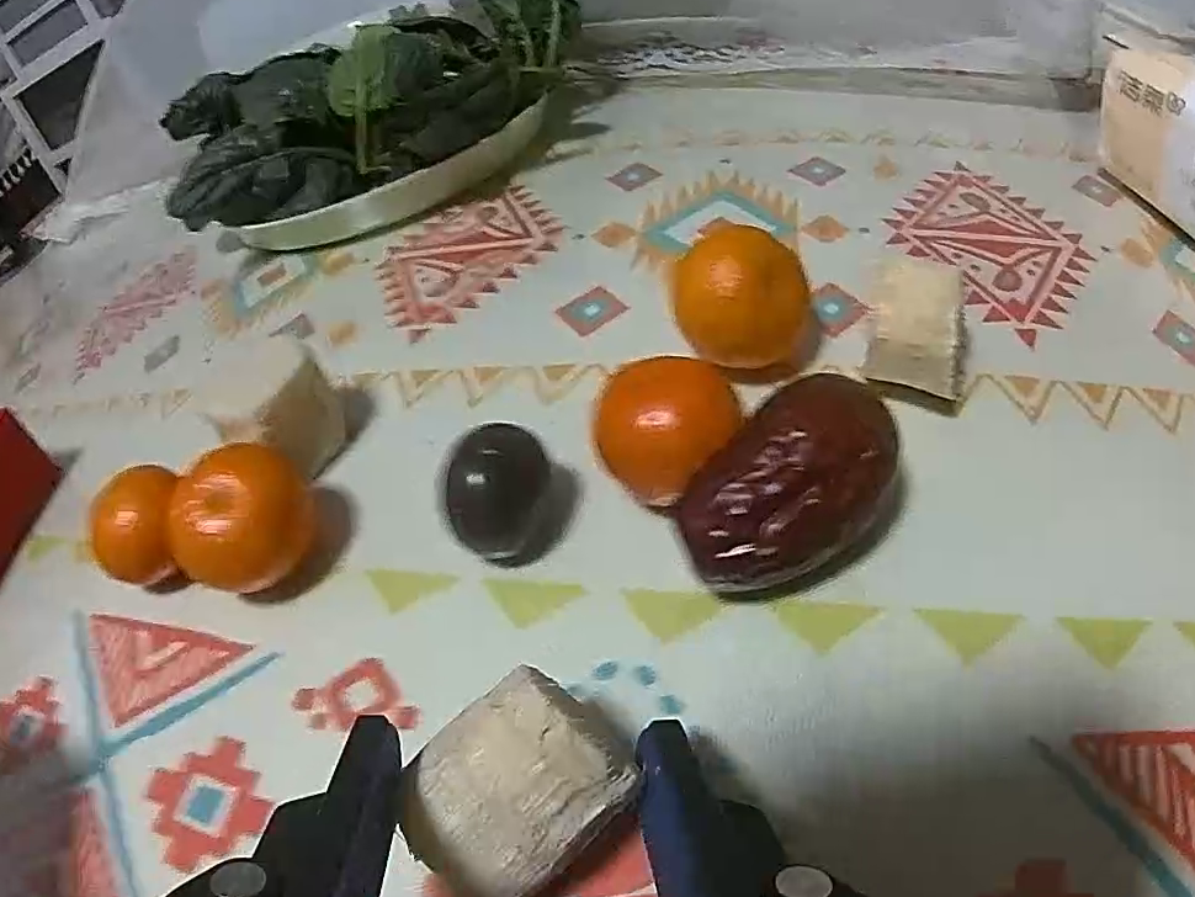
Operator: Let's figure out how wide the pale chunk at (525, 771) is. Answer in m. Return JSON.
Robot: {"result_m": 0.034}
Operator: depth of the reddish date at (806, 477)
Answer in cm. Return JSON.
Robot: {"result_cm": 12.7}
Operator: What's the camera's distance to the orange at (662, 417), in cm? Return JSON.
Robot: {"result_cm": 14.6}
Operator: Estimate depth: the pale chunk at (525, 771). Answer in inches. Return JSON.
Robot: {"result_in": 4.2}
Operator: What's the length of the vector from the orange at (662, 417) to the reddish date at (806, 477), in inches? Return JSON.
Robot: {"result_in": 1.3}
